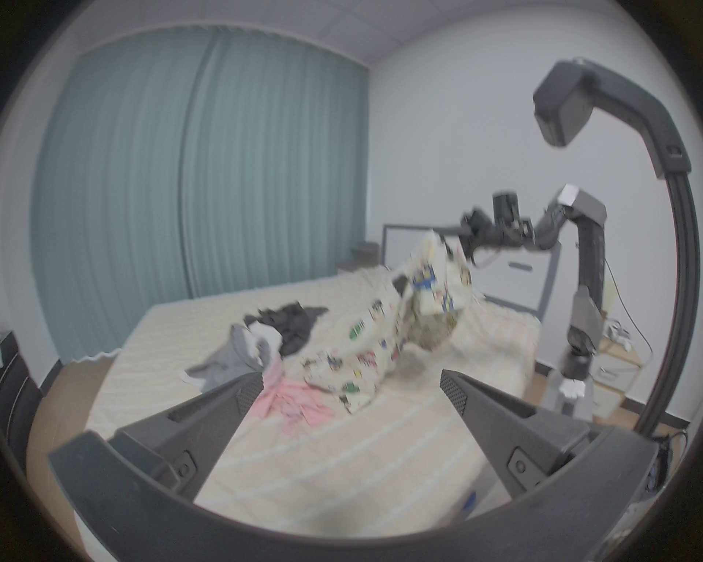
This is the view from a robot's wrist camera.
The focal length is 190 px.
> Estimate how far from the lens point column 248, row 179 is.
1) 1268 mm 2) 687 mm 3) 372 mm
1) 1268 mm
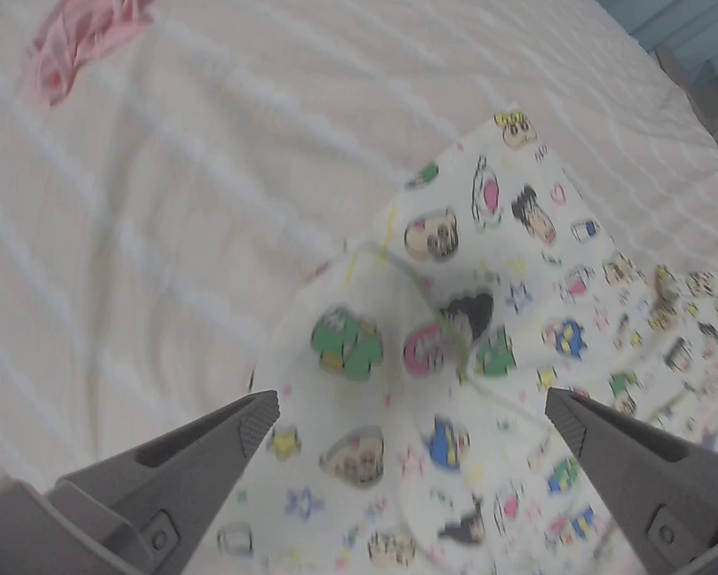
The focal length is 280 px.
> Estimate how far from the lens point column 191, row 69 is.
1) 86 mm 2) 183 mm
2) 183 mm
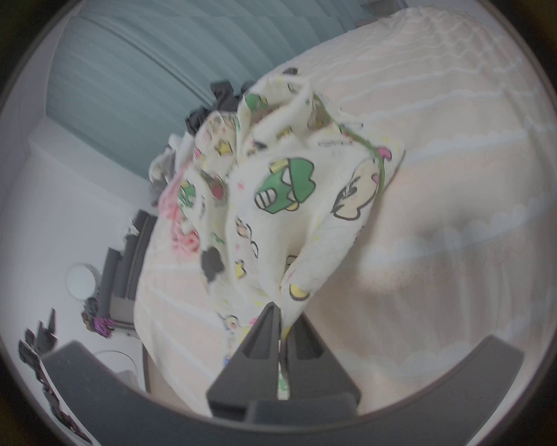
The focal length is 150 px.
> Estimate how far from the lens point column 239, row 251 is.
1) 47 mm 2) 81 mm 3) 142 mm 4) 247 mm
3) 142 mm
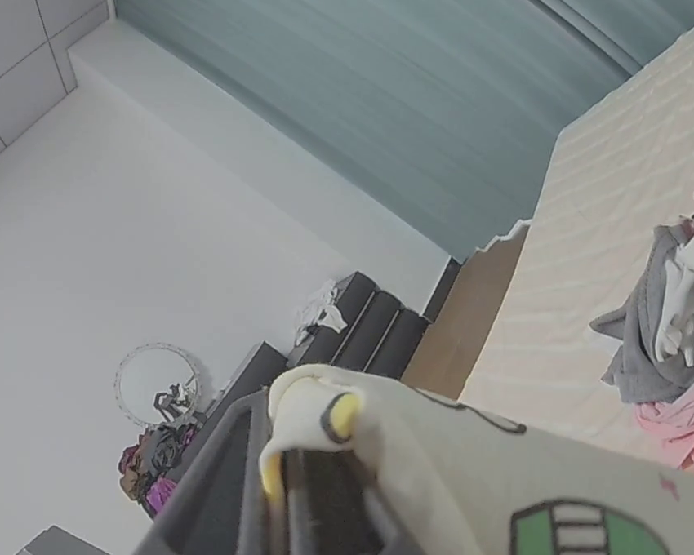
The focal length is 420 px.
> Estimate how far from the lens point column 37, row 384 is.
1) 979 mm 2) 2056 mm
2) 2056 mm
